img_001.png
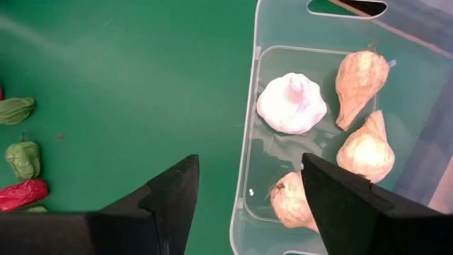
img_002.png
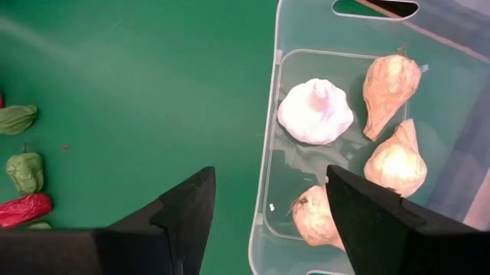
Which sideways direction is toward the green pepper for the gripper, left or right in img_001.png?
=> Left
